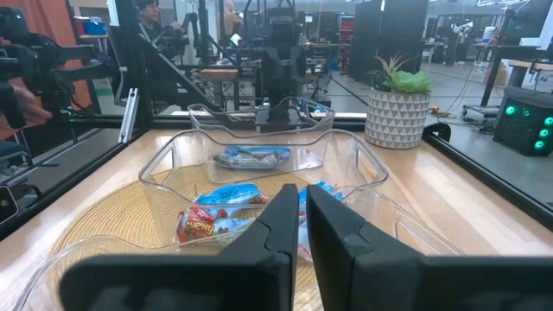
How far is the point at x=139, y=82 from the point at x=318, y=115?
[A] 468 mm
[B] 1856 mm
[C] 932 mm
A
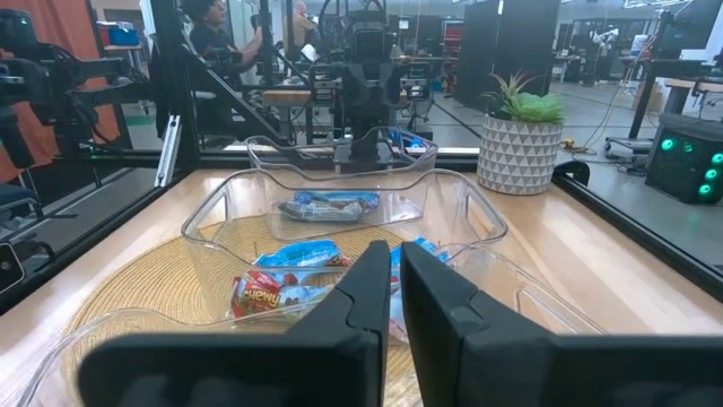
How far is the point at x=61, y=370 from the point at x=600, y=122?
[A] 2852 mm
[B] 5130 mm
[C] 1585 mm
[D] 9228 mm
B
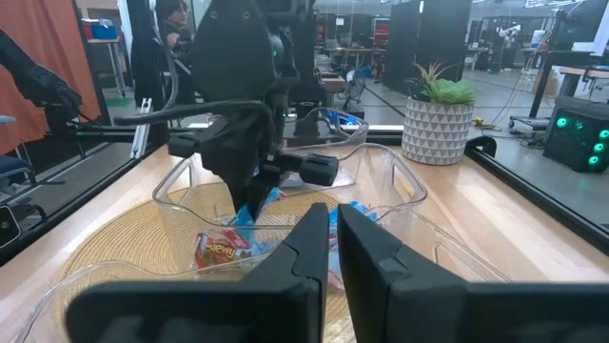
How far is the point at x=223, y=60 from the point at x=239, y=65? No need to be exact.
12 mm
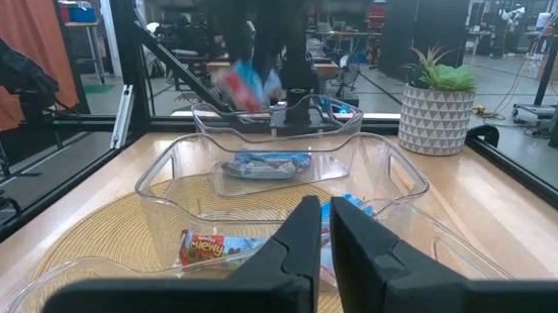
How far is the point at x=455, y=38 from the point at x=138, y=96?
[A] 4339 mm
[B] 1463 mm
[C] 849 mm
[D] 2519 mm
A
